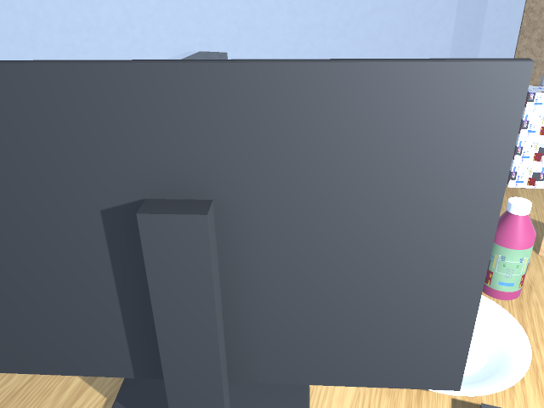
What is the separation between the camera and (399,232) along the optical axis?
1.307 feet

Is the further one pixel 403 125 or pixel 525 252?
pixel 525 252

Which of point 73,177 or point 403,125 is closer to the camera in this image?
point 403,125

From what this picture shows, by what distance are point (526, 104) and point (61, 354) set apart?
91.4 centimetres

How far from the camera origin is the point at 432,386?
1.559 ft

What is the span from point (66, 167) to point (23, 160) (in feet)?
0.11

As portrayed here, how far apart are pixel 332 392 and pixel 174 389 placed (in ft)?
0.65

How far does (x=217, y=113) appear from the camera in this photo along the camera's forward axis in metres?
0.36

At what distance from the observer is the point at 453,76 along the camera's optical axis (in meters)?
0.34

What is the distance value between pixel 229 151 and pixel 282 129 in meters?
0.04

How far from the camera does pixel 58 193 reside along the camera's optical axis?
40.3 cm

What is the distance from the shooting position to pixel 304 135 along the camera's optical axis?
36.5 centimetres

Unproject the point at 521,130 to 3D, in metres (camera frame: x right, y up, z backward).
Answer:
(0.499, 0.147, -0.979)

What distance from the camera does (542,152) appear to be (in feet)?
3.26

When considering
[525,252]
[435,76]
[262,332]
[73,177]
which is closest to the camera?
[435,76]

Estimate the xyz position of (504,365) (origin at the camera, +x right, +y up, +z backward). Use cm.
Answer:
(27.8, -19.3, -58.5)

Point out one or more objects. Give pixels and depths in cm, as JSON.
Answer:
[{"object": "bottle", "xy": [511, 251], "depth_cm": 67.3}]

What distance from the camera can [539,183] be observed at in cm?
102.4
